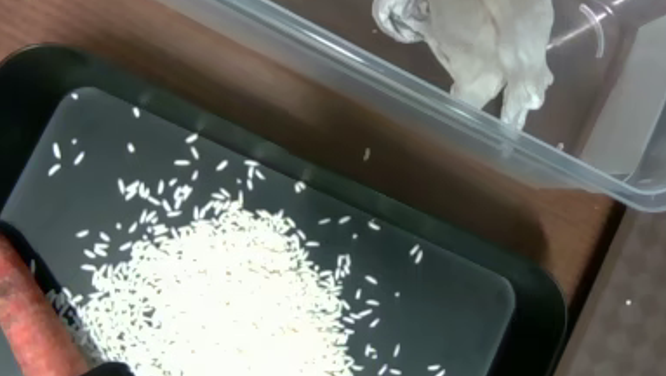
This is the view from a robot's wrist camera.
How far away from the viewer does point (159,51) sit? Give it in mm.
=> 290 mm.
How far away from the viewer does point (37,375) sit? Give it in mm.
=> 257 mm.
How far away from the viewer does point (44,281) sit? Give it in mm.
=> 279 mm.
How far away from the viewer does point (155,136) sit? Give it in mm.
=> 284 mm.
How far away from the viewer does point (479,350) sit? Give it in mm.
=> 289 mm.
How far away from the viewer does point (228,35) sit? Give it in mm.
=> 291 mm.
